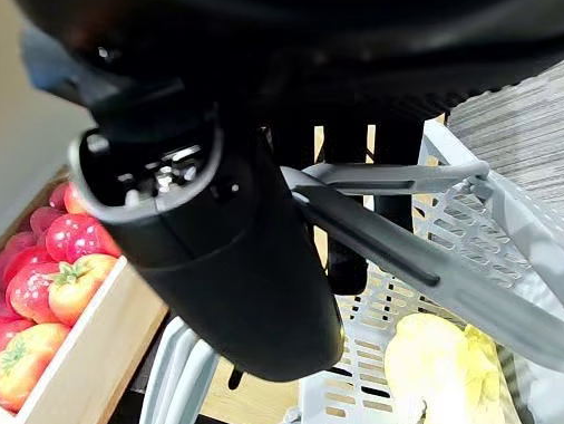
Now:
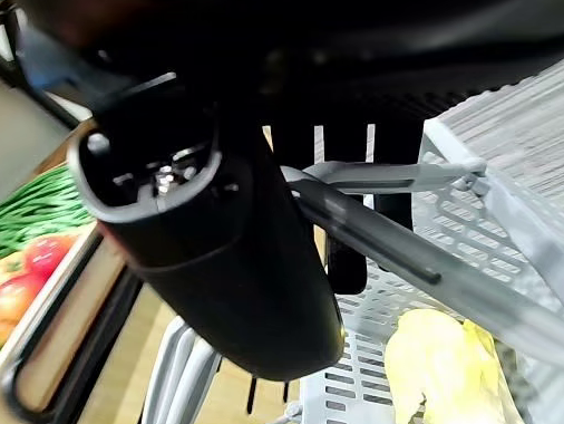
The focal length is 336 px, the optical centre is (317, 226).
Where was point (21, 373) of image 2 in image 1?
hidden
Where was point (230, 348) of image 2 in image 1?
on the gripper
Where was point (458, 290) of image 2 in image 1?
moved
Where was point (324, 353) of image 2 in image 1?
on the gripper
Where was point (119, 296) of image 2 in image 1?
hidden
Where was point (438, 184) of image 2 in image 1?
moved
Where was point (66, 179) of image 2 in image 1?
hidden
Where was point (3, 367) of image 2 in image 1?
hidden
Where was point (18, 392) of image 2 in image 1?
hidden
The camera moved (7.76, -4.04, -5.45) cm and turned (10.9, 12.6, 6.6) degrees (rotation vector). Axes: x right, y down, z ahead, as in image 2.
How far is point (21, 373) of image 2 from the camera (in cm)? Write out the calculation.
Match in image 1: hidden, so can't triangulate
Depth ≈ 34.1 cm
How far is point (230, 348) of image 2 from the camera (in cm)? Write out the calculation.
Match in image 1: it moves with the camera, so can't triangulate
Depth ≈ 7.0 cm
